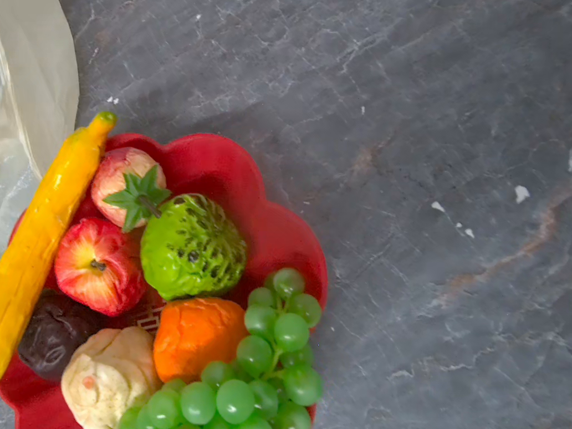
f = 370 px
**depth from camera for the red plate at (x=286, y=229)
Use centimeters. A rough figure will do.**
About 25 centimeters.

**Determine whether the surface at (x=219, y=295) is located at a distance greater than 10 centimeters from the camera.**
yes

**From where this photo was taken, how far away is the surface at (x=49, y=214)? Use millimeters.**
Maybe 234 millimeters.

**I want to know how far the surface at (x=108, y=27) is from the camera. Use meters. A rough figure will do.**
That's 0.37 meters.

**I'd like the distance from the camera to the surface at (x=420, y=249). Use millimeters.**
Roughly 284 millimeters.

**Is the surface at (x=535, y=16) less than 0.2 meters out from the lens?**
no

